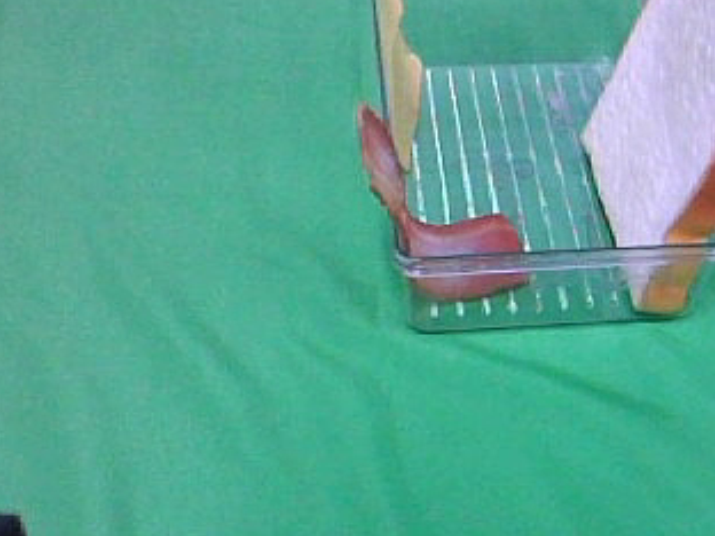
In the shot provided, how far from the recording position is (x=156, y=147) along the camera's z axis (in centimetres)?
53.9

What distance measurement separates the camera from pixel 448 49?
0.575 metres

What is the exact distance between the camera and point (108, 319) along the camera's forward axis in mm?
471

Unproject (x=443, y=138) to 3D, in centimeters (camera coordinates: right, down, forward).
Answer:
(4.1, -6.2, 53.9)

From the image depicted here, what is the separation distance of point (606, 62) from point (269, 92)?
6.76 inches

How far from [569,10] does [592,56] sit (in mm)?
26

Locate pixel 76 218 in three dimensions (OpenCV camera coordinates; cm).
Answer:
(-12.0, -2.1, 50.9)

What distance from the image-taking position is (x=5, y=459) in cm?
42.8

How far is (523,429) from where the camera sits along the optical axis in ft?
1.407

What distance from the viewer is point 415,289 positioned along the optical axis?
444 millimetres

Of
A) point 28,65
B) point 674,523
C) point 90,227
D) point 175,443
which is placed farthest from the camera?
point 28,65

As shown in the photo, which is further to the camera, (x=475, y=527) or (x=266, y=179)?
(x=266, y=179)

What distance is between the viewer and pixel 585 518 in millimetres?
403

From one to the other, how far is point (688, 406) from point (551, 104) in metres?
0.186

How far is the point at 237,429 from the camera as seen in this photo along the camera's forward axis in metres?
0.433

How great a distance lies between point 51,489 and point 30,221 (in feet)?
0.446

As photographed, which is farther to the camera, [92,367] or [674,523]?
[92,367]

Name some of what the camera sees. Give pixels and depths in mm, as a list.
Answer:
- green cloth (228, 479): 419 mm
